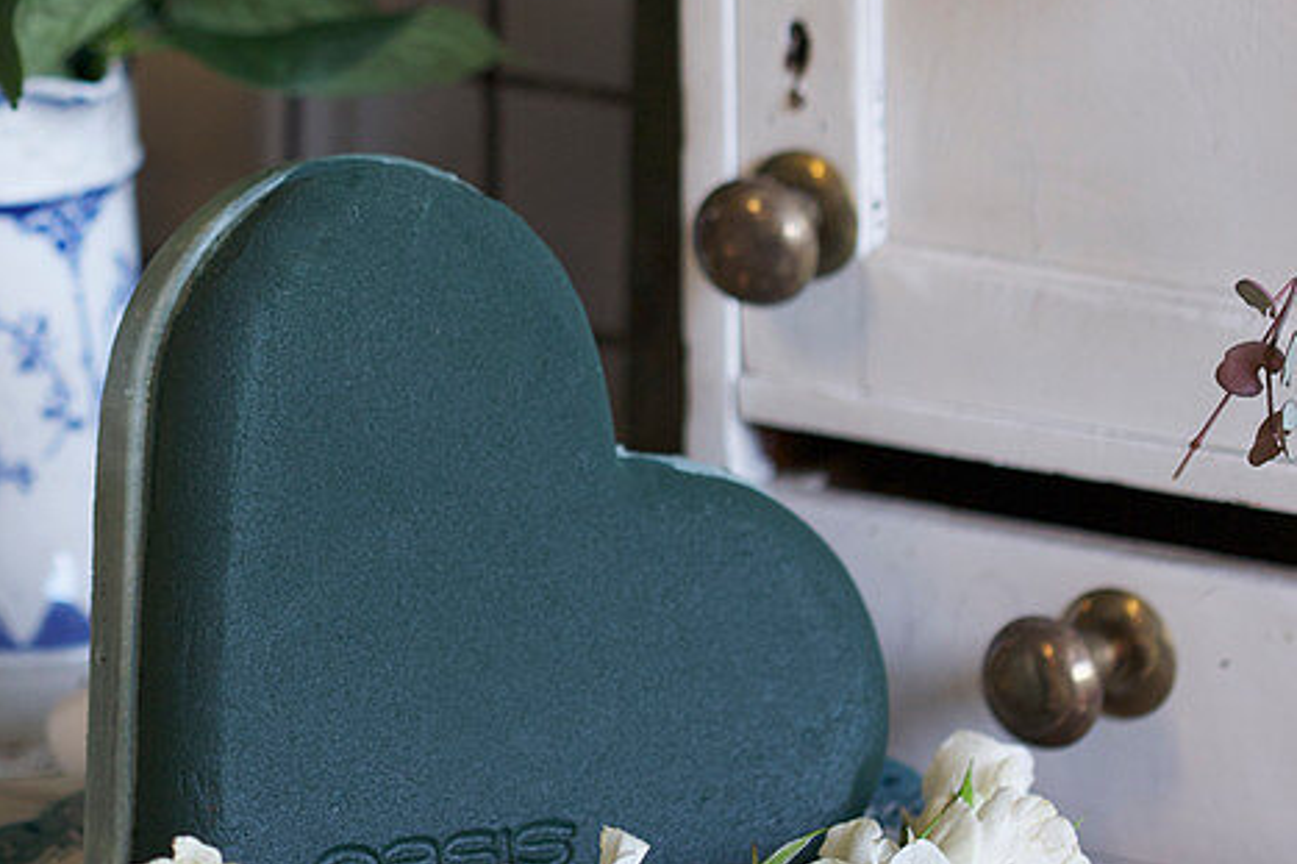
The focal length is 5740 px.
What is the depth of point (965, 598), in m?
1.651
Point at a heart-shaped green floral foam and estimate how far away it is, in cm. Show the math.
Pixel: (434, 579)
Opposite edges: (120, 340), (787, 840)
Apparent size = √((787 - 120)² + (840 - 340)²) = 834 px
Real size ≈ 20.9 cm
Depth = focal length · real size / apparent size = 5740 · 20.9 / 834 = 143.8 cm
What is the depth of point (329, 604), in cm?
142.0
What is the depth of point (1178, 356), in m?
1.583
